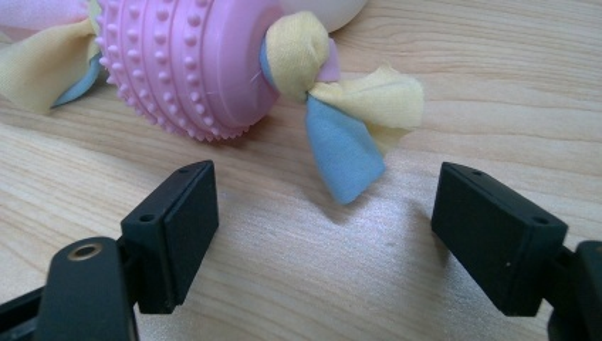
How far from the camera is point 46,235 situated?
10.0cm

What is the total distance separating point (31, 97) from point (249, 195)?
0.090 meters

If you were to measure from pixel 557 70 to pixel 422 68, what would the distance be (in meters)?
0.061

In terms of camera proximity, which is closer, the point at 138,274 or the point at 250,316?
the point at 138,274

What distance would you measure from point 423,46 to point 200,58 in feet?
0.363

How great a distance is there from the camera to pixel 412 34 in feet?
0.481

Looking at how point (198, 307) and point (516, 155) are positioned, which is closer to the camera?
point (198, 307)

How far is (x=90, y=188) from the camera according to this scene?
10.8cm

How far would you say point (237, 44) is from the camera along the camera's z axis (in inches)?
3.07

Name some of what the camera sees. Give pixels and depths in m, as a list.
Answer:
- pink ball (185,64): 0.076 m

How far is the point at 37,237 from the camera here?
0.099 meters

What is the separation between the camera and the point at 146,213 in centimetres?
6.2

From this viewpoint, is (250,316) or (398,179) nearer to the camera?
(250,316)

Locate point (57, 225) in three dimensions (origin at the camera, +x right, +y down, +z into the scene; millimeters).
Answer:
(-80, 18, 101)

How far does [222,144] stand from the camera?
11.7 cm

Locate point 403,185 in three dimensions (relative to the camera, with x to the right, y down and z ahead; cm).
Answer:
(3.7, 0.5, 10.9)

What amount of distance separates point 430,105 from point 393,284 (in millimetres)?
74

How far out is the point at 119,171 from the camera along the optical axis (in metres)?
0.111
